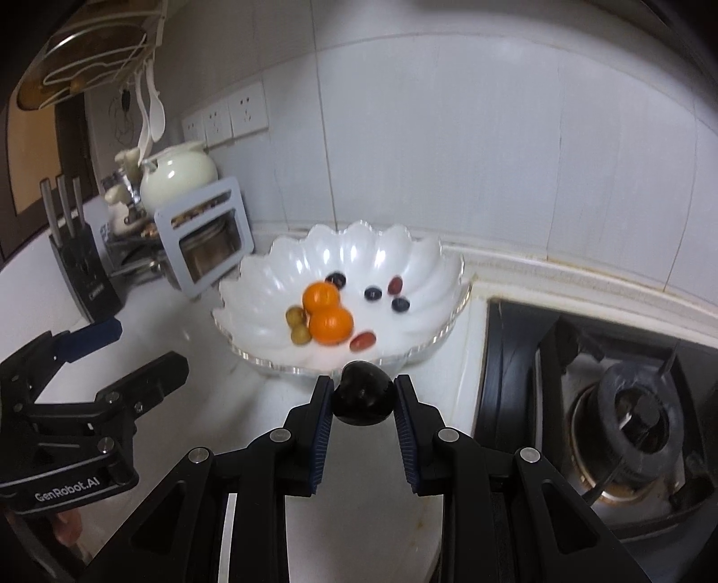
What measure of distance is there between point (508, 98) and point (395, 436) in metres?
0.397

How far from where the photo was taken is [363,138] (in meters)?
0.344

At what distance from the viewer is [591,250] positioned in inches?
11.62

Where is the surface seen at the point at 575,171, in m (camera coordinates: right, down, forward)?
(0.276, -0.178, 0.247)

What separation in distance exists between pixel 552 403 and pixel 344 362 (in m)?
0.198

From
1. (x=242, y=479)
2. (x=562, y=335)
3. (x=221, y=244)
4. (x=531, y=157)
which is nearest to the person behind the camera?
(x=242, y=479)

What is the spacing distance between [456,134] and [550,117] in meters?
0.133

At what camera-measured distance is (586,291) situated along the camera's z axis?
31.7 cm

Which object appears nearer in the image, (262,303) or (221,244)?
(262,303)

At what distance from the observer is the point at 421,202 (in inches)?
14.71

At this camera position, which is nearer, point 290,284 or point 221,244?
point 290,284

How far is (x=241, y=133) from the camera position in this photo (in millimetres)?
394

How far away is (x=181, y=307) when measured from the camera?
0.405 metres

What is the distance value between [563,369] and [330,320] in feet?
0.811

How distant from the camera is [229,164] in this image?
1.479 feet

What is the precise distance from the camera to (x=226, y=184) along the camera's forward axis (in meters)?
0.415

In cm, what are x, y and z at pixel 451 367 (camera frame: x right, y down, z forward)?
(9.0, 6.0, 26.8)

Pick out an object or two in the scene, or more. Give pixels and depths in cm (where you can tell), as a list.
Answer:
- dark round fruit [362,397]: 10.8 cm
- gas stove [628,412]
- black knife block [85,273]
